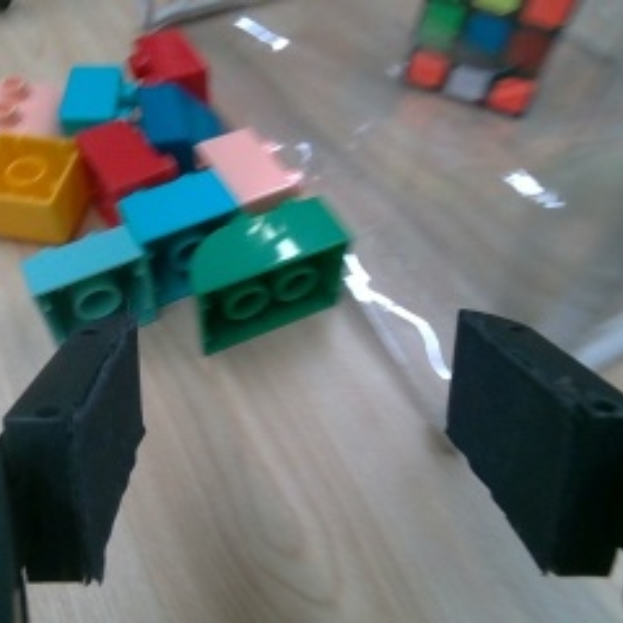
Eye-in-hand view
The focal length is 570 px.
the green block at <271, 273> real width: 4.6cm
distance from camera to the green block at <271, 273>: 16.5cm
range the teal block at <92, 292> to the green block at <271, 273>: 5.1cm
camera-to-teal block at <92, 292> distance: 15.8cm
